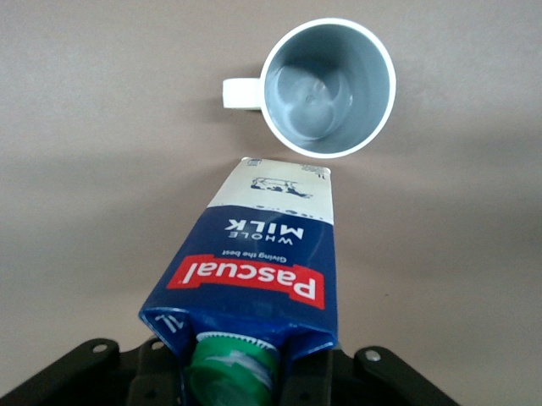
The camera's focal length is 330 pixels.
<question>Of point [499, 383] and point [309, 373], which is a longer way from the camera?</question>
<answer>point [499, 383]</answer>
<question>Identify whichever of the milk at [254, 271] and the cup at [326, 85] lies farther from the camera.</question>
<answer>the cup</answer>
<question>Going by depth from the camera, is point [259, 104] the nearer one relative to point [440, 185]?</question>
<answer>yes</answer>
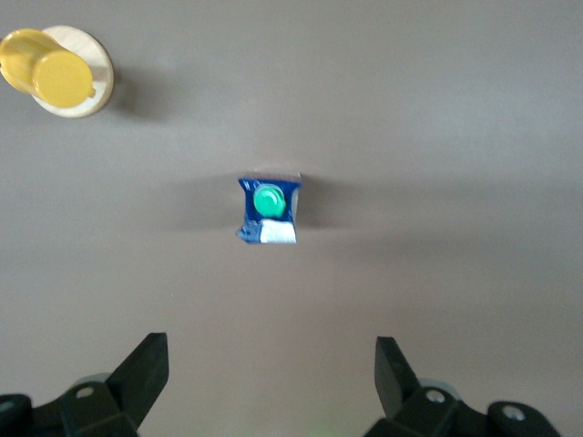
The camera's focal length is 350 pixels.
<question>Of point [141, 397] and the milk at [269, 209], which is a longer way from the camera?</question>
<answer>the milk at [269, 209]</answer>
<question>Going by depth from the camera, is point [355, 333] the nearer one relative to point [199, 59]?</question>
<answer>no</answer>
